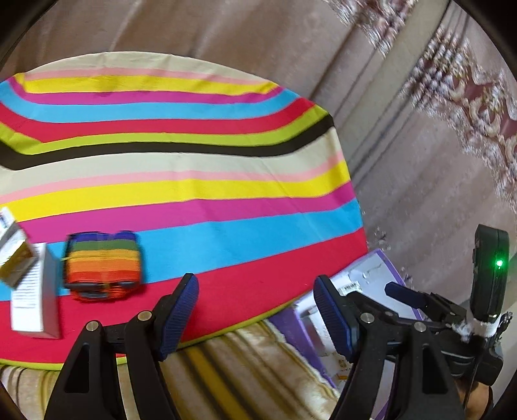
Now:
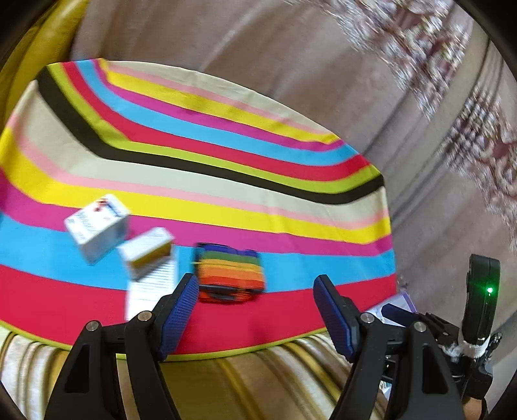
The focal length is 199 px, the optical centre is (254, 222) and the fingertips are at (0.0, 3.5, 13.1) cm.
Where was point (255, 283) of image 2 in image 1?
[124, 274]
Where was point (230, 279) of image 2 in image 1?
[92, 274]
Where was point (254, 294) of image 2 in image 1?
[136, 286]
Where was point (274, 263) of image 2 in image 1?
[174, 240]
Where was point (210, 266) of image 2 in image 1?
[74, 260]
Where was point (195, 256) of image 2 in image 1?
[66, 251]
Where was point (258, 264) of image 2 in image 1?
[132, 248]
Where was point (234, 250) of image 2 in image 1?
[103, 236]
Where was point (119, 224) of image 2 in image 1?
[9, 234]
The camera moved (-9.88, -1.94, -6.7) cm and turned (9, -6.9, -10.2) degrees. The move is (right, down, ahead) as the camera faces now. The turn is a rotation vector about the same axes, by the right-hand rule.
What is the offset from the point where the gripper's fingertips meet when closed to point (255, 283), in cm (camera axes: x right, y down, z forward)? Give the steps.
In image 1: (124, 274)
Lens distortion: too large to triangulate
Depth: about 20.5 cm
Right of the camera = (x - centre x) * depth / focal length = (255 - 254) * 20.5 / 199 = 0.1 cm
Down from the camera = (y - centre y) * depth / focal length = (283 - 222) * 20.5 / 199 = 6.3 cm
Offset = (right, down, depth) - fingertips = (0.1, 6.3, 20.5) - (0.0, 3.5, 13.1) = (0.1, 2.8, 7.4) cm
Between the fingers? no
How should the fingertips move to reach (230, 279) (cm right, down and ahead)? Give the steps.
In image 1: (92, 274)
Lens distortion: too large to triangulate
Depth: about 19.3 cm
Right of the camera: about -2.5 cm
Down from the camera: about 5.7 cm
Offset = (right, down, depth) - fingertips = (-2.5, 5.7, 19.3) - (0.0, 3.5, 13.1) = (-2.5, 2.2, 6.2) cm
Between the fingers? no
